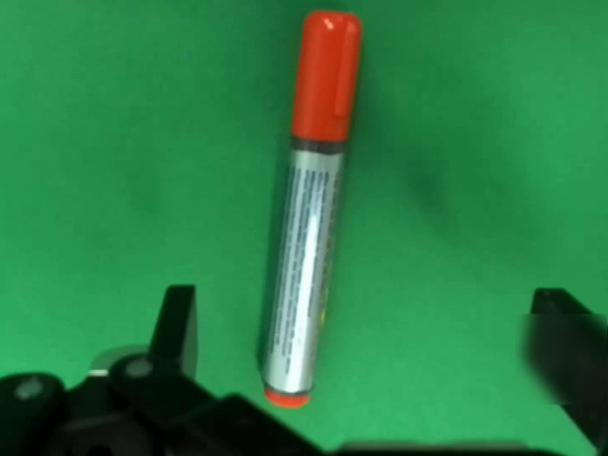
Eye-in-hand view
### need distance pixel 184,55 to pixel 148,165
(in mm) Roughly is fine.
About 36 millimeters.

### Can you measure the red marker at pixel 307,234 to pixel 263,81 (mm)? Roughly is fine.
About 50 millimeters.

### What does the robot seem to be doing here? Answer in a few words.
Reaching to pick up a marker.

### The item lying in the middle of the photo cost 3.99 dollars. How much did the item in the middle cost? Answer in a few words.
3.99 dollars

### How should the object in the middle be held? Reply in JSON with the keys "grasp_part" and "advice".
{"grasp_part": "middle of the silver barrel", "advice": "Close the fingers across its narrow side and grip gently so it doesn't roll or slip."}

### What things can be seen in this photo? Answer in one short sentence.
A red and silver marker lies on a green surface, with parts of a black gripper at the edges.

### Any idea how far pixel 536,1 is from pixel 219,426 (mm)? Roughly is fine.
About 169 millimeters.

